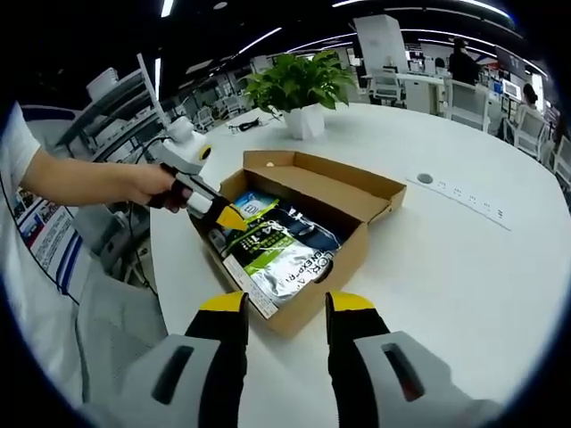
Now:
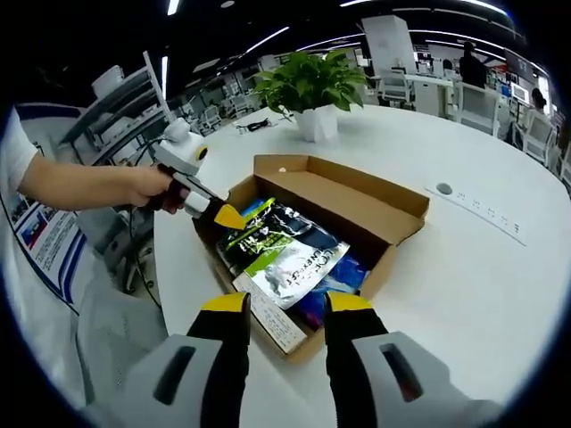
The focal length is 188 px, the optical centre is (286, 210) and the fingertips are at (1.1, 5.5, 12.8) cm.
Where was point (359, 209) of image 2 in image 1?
[337, 196]
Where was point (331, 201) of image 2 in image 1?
[312, 190]
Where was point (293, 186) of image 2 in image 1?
[280, 178]
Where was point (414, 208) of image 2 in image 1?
[389, 193]
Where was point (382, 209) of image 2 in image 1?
[360, 196]
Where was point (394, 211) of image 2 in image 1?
[372, 198]
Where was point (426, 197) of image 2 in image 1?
[403, 184]
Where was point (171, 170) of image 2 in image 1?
[174, 170]
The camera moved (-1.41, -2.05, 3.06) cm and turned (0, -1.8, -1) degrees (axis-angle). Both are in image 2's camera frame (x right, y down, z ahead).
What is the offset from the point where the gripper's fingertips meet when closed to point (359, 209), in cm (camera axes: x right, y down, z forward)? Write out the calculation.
Same point in image 1: (337, 196)
Lens distortion: too large to triangulate
Depth ≈ 25.6 cm
Right of the camera ≈ 10.4 cm
Down from the camera ≈ -0.1 cm
From the fingertips = (right, down, depth) - fingertips = (10.4, -0.1, 25.6) - (1.1, 5.5, 12.8) = (9.3, -5.6, 12.8) cm
Would closing now pinch that exact spot? no
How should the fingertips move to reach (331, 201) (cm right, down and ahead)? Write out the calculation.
Same point in image 1: (312, 190)
Lens distortion: small
With the camera's turn undone = (312, 190) rotated by (0, 1.8, 1) degrees = (318, 190)
Parallax in x = 318 - 331 = -13 px
Pixels from centre = 318 - 286 = 32 px
Depth = (focal length * move right - pixels from centre * move ahead) / parallax = (188 * (-1.41) - 32 * 3.06) / (-13) = (-265.08 - 97.92) / (-13) = -363 / (-13) = 27.9 cm
Right of the camera = (x - centre x) * depth / focal length = (331 - 286) * 27.9 / 188 = 6.7 cm
Down from the camera = (y - centre y) * depth / focal length = (201 - 210) * 27.9 / 188 = -1.3 cm
From the fingertips = (right, down, depth) - fingertips = (6.7, -1.3, 27.9) - (1.1, 5.5, 12.8) = (5.6, -6.8, 15.1) cm
Would closing now pinch that exact spot? no
